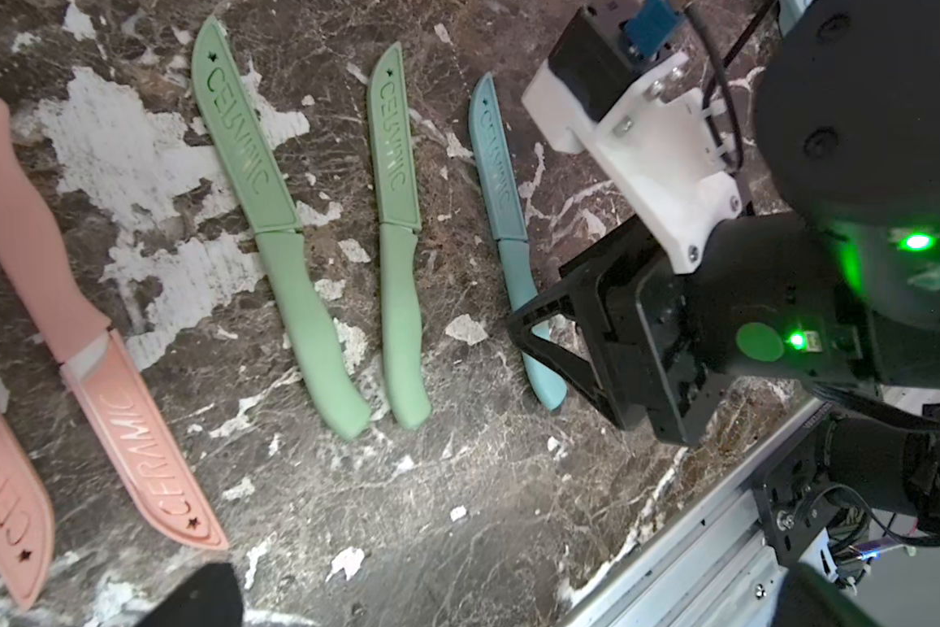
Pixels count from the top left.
Tell me the sideways offset of the teal knife near column 499, row 184 relative to the end effector. -> 0.3 centimetres left
For a student exercise: find the displacement, in the gripper frame, from the fingertips to the pink knife near column 6, row 204. -> 16.5 centimetres left, 2.8 centimetres up, 11.0 centimetres forward
remaining TCP advance to the green knife near column 217, row 78? -> about 16.9 centimetres
how far in front of the tool tip is the teal knife near column 499, row 184, along the approach -> about 21.7 centimetres
Relative to the gripper, how far over to the left or right is the green knife near column 217, row 78? -> 11.6 centimetres left
